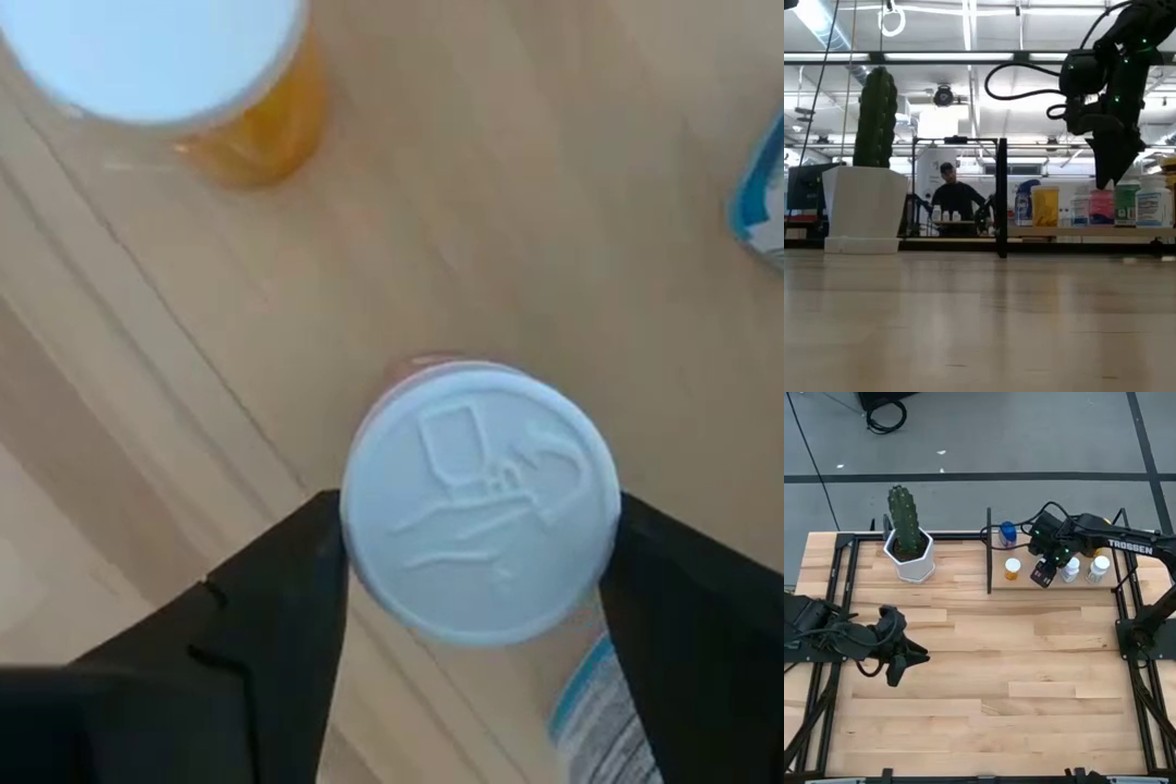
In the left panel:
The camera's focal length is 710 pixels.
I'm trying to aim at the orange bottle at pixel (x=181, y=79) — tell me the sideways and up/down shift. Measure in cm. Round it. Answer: left by 4; up by 6
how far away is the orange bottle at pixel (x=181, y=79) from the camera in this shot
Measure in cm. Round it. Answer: 10
